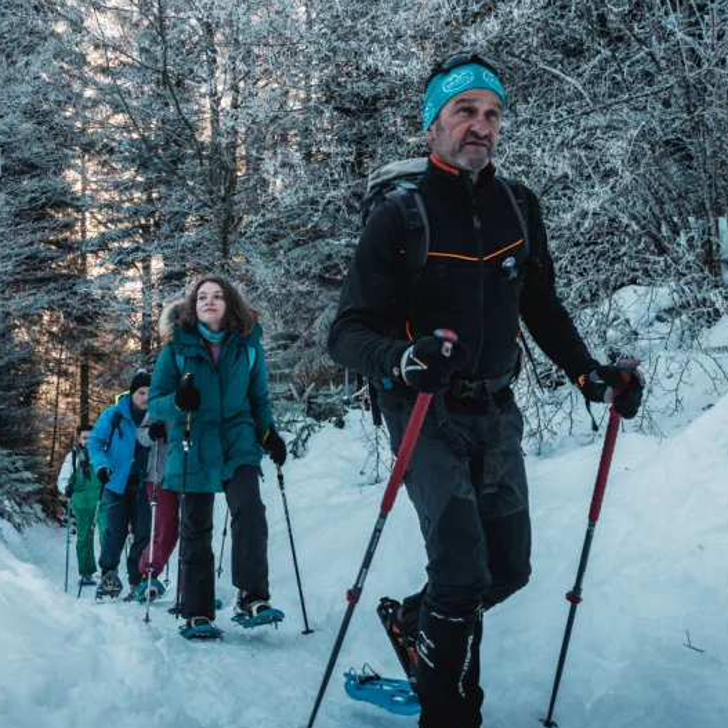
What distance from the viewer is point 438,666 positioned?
2.65 m

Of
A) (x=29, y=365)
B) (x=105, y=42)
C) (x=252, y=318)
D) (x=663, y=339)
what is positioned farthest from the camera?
(x=29, y=365)

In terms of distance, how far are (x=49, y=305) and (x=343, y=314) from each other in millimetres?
20723

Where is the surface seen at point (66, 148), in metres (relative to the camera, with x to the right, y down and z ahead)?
(-9.36, -6.79, 21.81)

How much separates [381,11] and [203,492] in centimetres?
606

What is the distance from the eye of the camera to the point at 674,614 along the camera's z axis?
3.73m

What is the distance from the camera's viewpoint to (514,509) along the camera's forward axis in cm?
294

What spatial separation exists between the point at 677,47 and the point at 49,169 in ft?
65.0

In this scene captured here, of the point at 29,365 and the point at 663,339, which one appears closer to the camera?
the point at 663,339

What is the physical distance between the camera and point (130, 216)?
1804cm

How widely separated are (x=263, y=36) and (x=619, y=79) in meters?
6.23

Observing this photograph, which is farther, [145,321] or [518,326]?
[145,321]

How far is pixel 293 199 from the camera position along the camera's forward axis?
10.3m

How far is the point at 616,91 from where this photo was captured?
7.10m

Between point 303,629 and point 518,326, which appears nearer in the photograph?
point 518,326

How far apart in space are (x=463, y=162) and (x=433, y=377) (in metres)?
1.04

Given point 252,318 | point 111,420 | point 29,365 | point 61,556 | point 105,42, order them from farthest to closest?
point 29,365 → point 61,556 → point 105,42 → point 111,420 → point 252,318

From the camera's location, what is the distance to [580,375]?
3.19 meters

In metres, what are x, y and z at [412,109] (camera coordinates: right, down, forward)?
(0.61, -3.25, 9.02)

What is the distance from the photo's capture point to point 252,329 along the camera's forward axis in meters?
5.24

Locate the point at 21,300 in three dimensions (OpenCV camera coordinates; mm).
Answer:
(-9413, -1745, 18926)

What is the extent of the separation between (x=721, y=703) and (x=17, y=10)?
1727 centimetres

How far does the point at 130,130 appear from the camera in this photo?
1479 cm
